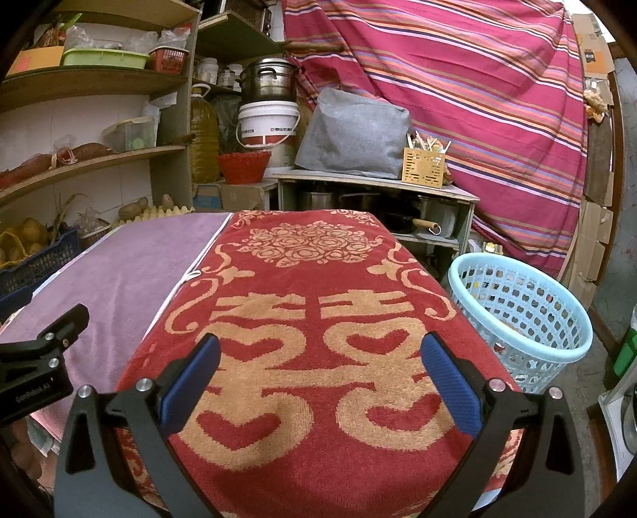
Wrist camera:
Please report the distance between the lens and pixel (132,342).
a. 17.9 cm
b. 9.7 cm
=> a.
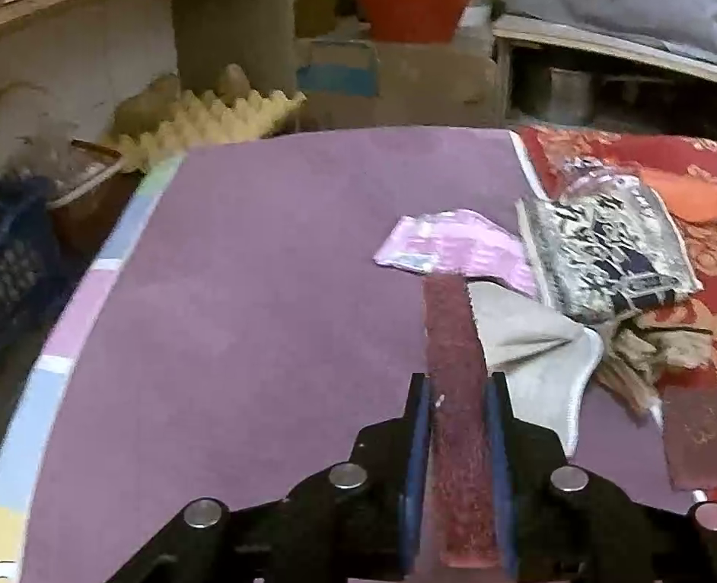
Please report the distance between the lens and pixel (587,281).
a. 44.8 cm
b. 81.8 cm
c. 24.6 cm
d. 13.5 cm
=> c.
